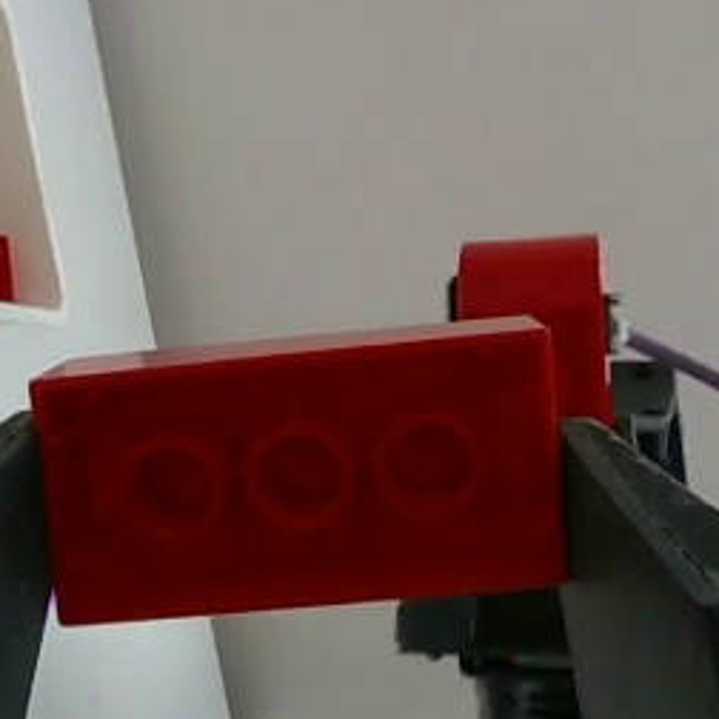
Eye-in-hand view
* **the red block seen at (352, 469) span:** 6.0 cm
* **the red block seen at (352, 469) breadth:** 3.1 cm
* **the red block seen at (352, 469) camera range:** 13.0 cm
